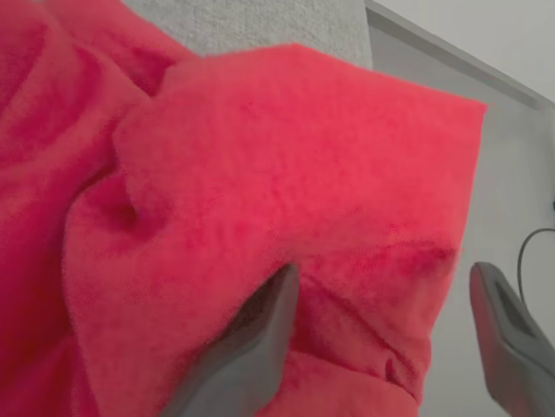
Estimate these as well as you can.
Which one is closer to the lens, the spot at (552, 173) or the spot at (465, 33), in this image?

the spot at (465, 33)

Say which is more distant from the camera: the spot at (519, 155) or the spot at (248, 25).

the spot at (519, 155)

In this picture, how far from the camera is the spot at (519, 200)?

0.784 m

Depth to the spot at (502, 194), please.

0.767 m

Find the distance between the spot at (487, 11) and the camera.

0.648 m

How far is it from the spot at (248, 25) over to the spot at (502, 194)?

0.706 m

